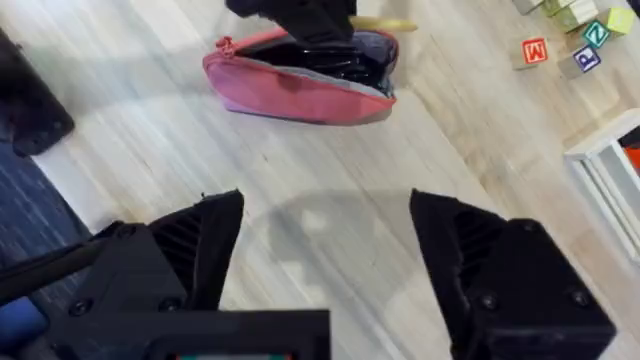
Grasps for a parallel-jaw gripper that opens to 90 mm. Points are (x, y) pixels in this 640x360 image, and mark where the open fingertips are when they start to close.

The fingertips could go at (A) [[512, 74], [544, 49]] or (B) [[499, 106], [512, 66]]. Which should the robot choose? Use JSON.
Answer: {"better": "A", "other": "finger_hits_object"}

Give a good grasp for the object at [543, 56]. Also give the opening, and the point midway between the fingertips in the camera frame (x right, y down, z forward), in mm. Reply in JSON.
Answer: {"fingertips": [[521, 77], [532, 37]], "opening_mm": 56, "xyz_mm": [271, -158, 489]}

